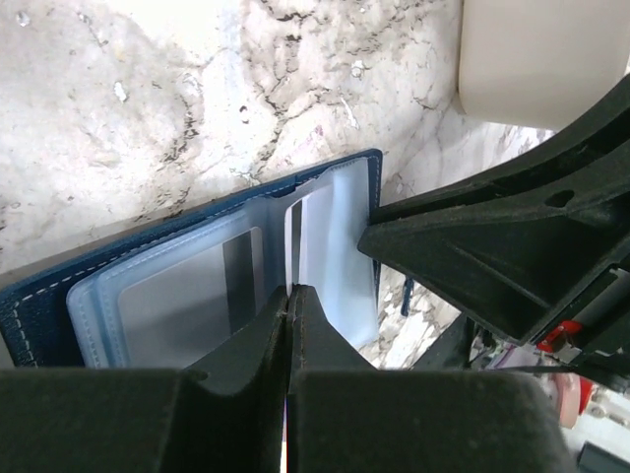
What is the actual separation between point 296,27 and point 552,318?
14.4cm

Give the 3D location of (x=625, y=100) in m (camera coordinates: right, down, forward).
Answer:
(0.113, -0.050, 0.155)

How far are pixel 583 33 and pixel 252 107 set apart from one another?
0.152 m

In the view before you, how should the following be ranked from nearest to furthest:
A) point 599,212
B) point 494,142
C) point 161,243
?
point 161,243, point 599,212, point 494,142

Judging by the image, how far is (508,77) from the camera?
217 mm

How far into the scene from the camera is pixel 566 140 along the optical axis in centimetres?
16.8

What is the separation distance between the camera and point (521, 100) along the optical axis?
218mm

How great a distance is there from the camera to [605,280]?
5.93 inches

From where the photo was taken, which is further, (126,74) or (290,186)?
(290,186)

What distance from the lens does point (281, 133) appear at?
5.95 inches

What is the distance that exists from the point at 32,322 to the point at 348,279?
0.443 ft

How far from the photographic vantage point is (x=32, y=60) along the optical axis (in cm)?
9.1

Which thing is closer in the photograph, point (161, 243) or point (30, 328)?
point (30, 328)

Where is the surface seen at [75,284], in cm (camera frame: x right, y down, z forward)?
(-5.5, 1.1, 9.7)

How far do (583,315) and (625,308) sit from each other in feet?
0.047

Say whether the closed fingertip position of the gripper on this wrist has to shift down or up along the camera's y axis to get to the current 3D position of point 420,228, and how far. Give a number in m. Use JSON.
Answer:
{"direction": "up", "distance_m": 0.024}

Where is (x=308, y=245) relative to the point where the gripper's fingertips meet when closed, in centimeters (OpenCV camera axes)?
(0.6, -1.7, 1.9)

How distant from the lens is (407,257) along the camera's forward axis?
18.6cm

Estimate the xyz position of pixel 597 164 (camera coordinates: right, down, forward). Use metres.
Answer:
(0.097, -0.025, 0.146)

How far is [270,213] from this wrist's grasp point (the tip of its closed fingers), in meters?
0.029

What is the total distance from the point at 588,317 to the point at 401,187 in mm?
105

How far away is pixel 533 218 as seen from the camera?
15.2cm

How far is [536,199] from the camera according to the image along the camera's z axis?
154 millimetres

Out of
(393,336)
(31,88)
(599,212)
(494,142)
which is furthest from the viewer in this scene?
(494,142)

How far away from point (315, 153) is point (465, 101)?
12.1 centimetres

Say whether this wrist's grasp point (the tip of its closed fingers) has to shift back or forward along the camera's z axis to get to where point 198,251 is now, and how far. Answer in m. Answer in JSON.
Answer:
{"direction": "back", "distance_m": 0.024}

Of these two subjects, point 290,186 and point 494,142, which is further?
point 494,142
